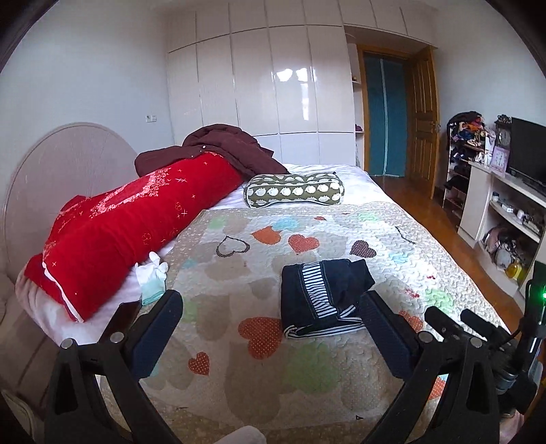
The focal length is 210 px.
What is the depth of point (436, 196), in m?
2.081
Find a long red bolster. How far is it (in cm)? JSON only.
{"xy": [136, 218], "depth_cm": 52.2}
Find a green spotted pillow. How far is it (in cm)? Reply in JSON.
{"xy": [295, 190], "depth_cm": 82.0}
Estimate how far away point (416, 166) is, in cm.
239.6
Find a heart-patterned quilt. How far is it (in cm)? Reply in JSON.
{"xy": [259, 259], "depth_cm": 54.4}
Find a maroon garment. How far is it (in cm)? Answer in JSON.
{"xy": [218, 143], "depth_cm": 96.9}
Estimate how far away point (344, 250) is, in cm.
54.4
